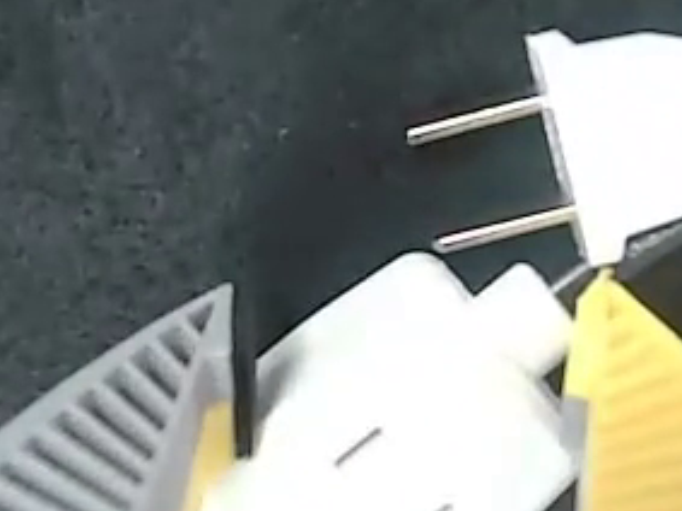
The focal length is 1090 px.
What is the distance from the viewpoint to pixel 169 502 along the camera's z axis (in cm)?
9.8

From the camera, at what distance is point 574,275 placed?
0.129 m

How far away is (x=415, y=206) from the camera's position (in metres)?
0.128

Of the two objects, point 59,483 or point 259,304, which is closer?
point 59,483

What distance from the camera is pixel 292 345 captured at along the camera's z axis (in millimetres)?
128

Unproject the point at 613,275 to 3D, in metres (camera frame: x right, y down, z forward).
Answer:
(0.031, 0.002, 0.128)

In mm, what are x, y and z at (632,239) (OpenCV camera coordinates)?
(33, -2, 125)

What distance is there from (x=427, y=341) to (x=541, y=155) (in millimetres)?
25

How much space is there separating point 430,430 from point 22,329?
51 millimetres

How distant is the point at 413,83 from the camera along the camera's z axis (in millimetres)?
122

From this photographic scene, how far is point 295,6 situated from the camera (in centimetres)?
11.9

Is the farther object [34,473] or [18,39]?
[18,39]

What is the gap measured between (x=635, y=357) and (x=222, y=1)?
0.189 feet

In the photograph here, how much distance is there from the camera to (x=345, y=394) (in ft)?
0.394

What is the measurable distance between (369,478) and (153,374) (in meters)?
0.027

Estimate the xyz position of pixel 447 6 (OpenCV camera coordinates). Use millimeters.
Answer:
(12, -27, 119)

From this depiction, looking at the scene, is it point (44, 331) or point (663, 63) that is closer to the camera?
point (663, 63)

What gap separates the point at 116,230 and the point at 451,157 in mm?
40

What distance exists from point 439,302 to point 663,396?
0.026m

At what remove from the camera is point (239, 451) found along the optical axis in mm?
121

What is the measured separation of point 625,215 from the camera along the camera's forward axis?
118 mm
